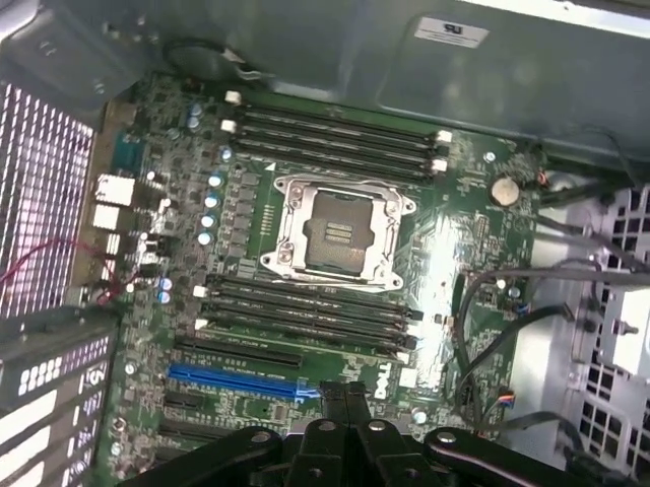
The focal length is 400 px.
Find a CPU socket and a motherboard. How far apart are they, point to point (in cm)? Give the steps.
CPU socket: pixel (339, 225), depth: about 28.7 cm
Motherboard: pixel (297, 235), depth: about 28.2 cm
Difference across the image: about 3.1 cm
Depth difference = 28.7 - 28.2 = 0.5 cm
Distance = sqrt(difference across the image^2 + depth difference^2) = sqrt(3.1^2 + 0.5^2) = 3.1 cm
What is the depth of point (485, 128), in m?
0.288
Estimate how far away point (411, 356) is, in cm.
28.9
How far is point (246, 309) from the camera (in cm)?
28.4
